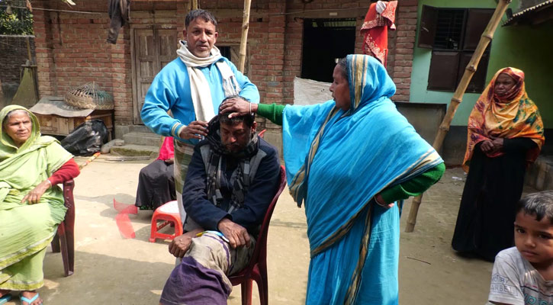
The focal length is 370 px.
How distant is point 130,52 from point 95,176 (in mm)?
3255

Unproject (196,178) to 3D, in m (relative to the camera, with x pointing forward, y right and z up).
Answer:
(2.19, -0.47, -0.15)

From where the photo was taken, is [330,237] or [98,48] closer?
[330,237]

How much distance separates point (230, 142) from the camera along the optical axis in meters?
2.07

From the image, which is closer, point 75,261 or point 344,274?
point 344,274

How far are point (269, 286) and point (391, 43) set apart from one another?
17.5 ft

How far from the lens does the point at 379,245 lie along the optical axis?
180cm

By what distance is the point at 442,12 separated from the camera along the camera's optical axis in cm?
655

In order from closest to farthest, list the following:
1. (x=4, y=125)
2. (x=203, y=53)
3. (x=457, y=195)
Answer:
1. (x=203, y=53)
2. (x=4, y=125)
3. (x=457, y=195)

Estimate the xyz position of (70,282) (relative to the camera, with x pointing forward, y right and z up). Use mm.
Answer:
(2969, -1654, -1044)

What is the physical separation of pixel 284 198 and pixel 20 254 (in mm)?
3296

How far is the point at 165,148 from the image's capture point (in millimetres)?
4469

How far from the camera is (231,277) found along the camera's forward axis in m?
2.10

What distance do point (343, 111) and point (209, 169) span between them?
2.81 ft

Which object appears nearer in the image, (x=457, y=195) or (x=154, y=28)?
(x=457, y=195)

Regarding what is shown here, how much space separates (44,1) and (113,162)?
13.2ft

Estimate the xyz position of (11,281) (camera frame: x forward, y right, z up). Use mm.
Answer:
(2617, -1873, -915)

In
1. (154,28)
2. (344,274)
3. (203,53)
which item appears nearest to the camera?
(344,274)

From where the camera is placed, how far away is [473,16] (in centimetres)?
640

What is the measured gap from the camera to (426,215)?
15.3 ft

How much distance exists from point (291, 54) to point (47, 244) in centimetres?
558

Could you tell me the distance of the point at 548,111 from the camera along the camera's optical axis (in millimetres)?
6699

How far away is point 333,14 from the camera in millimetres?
6996
